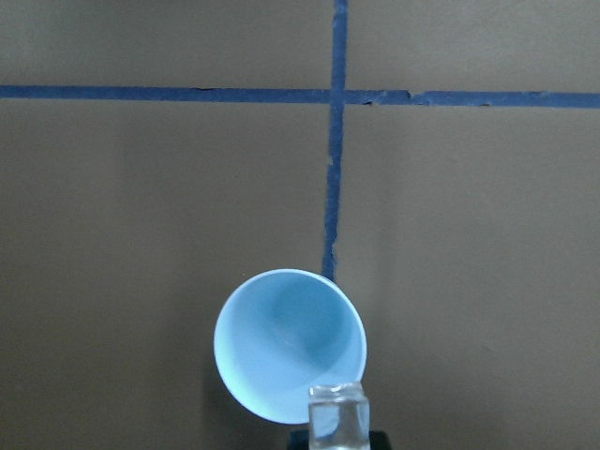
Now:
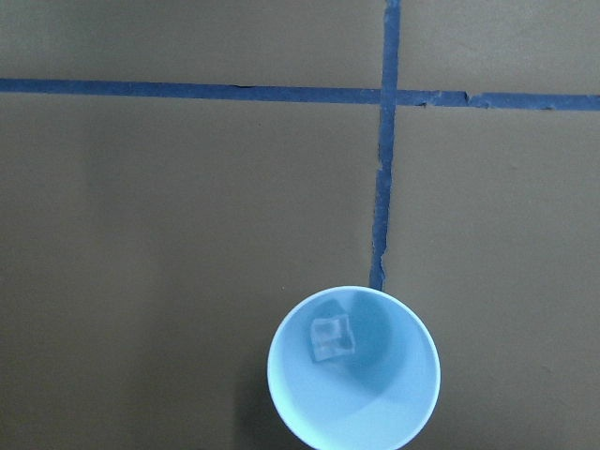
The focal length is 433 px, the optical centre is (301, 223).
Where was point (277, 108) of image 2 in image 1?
[236, 108]
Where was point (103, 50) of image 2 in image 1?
[77, 57]
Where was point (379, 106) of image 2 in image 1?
[329, 105]
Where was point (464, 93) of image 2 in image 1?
[407, 92]
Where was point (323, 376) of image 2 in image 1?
[277, 354]
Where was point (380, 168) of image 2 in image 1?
[330, 162]
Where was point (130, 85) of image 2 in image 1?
[102, 90]
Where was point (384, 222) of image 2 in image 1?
[335, 213]
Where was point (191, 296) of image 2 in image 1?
[160, 284]
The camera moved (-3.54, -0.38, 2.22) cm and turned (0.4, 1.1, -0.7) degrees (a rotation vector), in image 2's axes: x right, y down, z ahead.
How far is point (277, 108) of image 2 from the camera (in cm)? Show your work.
Same point in image 1: (236, 108)
Lens distortion: small
Corrected for the turn = (236, 108) rotated by (-0.4, -1.1, 0.7) degrees = (229, 110)
Parallax in x = 229 - 277 = -48 px
Pixels from centre = 229 - 301 = -72 px
Depth = (focal length × move right - pixels from centre × move ahead) / parallax = (433 × (-3.54) - (-72) × 2.22) / (-48) = (-1532.82 - (-159.84)) / (-48) = -1372.98 / (-48) = 28.6 cm
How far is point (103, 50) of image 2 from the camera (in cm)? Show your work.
Same point in image 1: (77, 57)
Lens distortion: small
Corrected for the turn = (77, 57) rotated by (-0.4, -1.1, 0.7) degrees = (69, 56)
Parallax in x = 69 - 103 = -34 px
Pixels from centre = 69 - 301 = -232 px
Depth = (focal length × move right - pixels from centre × move ahead) / parallax = (433 × (-3.54) - (-232) × 2.22) / (-34) = (-1532.82 - (-515.04)) / (-34) = -1017.78 / (-34) = 29.9 cm
